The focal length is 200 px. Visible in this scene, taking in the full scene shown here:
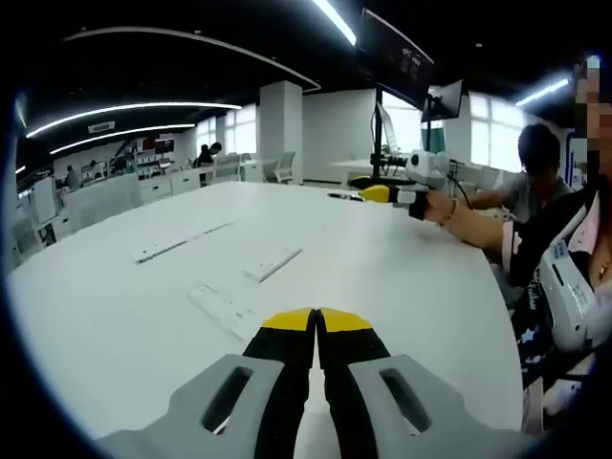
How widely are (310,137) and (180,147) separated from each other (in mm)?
4602

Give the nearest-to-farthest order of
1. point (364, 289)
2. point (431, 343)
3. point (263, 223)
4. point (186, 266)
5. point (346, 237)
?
point (431, 343)
point (364, 289)
point (186, 266)
point (346, 237)
point (263, 223)

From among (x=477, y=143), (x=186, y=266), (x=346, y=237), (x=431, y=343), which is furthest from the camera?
(x=477, y=143)

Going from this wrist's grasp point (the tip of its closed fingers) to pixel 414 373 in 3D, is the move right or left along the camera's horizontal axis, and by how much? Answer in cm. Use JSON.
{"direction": "right", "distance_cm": 3.6}

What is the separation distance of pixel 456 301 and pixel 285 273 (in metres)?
0.24

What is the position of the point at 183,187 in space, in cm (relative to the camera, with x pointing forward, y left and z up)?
(222.2, 170.2, 47.8)

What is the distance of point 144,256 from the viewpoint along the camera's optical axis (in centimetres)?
30.0

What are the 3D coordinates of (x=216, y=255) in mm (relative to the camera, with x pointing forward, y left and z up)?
(321, 168, -54)

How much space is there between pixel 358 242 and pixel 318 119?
4.68m

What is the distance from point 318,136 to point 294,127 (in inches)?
29.55

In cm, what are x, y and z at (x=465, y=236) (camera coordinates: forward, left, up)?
(33.1, -31.1, -2.5)

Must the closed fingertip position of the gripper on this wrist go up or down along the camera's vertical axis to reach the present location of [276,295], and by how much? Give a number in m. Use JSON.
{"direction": "down", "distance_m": 0.035}

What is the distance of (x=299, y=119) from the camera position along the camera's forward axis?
13.124ft

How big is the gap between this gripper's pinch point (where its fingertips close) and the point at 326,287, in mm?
128

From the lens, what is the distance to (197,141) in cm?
564.9

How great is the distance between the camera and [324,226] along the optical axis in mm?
450

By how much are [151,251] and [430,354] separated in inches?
19.34

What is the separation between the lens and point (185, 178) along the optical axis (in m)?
2.27

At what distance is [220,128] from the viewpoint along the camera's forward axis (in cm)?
537.1

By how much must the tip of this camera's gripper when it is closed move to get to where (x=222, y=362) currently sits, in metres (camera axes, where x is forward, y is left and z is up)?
(-0.067, 0.032, -0.002)

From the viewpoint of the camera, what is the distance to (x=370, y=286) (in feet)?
0.81

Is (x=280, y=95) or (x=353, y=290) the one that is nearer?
(x=353, y=290)

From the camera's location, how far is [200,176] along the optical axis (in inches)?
103.02

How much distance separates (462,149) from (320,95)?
342.7 centimetres

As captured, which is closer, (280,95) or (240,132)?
(280,95)

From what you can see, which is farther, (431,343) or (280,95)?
(280,95)

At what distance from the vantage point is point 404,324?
17.9 cm
